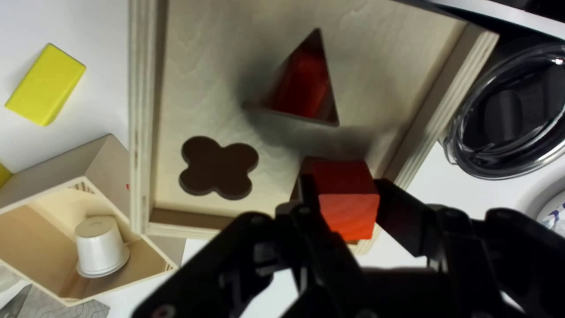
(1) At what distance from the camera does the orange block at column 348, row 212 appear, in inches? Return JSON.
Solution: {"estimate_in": 6.1}
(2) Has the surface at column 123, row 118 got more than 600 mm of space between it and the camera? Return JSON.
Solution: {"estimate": false}
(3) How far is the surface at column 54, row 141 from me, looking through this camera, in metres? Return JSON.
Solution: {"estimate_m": 0.289}
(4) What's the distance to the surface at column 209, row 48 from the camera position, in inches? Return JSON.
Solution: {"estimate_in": 5.0}
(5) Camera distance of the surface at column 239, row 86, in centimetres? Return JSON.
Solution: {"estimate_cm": 13.8}
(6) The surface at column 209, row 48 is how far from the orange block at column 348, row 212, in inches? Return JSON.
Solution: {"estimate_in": 3.8}
